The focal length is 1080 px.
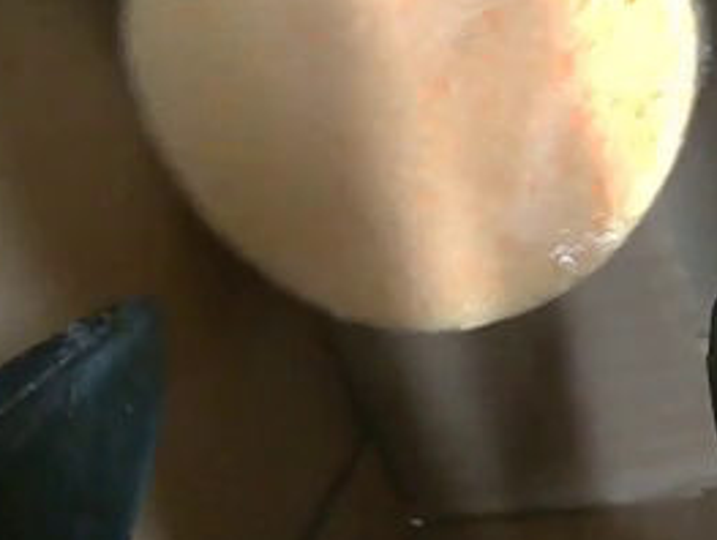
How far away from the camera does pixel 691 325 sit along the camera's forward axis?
0.258m

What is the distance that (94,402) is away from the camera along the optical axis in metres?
0.117

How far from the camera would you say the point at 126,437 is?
132mm

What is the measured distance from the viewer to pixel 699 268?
253mm
